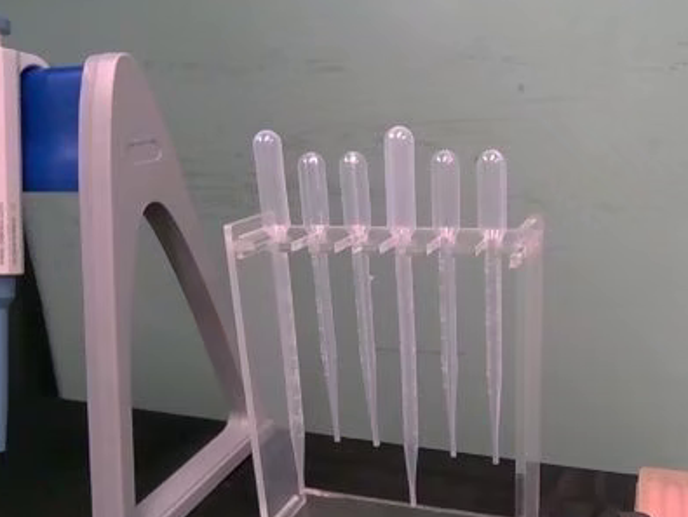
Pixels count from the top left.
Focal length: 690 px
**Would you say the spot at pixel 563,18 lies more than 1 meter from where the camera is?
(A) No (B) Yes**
(A) No

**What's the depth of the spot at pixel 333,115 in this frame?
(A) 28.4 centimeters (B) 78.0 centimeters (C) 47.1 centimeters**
(B) 78.0 centimeters

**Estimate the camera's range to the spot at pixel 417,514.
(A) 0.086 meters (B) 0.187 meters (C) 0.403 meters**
(C) 0.403 meters

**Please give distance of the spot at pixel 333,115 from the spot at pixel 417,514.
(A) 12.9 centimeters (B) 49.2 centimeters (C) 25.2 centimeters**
(B) 49.2 centimeters

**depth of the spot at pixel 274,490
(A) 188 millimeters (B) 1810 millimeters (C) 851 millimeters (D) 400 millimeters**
(D) 400 millimeters

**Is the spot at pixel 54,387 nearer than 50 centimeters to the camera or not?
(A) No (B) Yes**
(A) No

